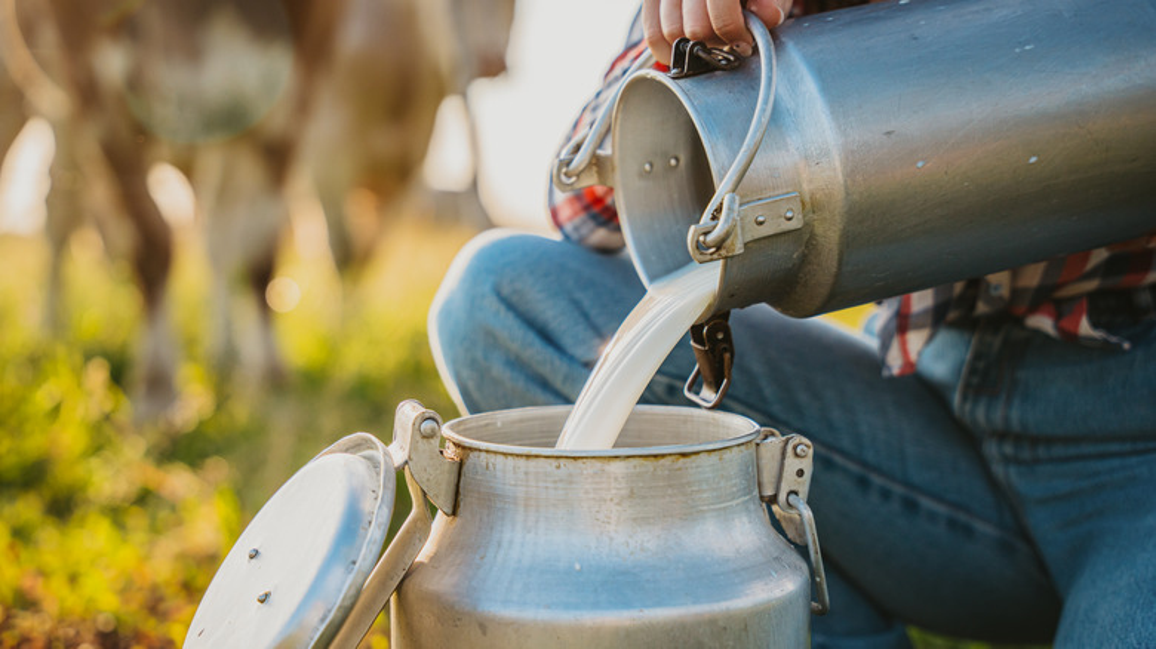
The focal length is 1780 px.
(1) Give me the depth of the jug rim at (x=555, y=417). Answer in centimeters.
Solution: Roughly 95.3 cm.
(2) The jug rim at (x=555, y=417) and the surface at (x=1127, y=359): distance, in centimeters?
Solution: approx 32.0 cm
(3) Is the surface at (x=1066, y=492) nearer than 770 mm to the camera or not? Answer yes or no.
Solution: No
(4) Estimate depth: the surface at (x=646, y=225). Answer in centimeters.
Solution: Its depth is about 96.4 cm.
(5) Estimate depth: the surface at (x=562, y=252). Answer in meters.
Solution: Close to 1.098 m.
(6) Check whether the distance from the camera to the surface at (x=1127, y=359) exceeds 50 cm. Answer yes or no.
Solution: Yes
